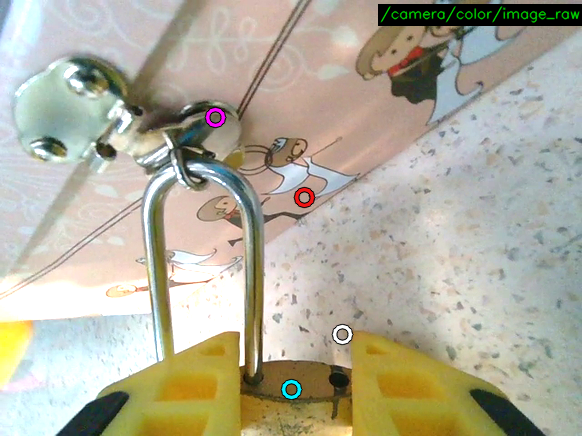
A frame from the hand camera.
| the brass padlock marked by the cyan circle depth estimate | 8 cm |
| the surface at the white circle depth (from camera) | 10 cm |
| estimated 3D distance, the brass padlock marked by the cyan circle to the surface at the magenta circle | 6 cm |
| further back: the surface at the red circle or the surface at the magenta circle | the surface at the red circle |
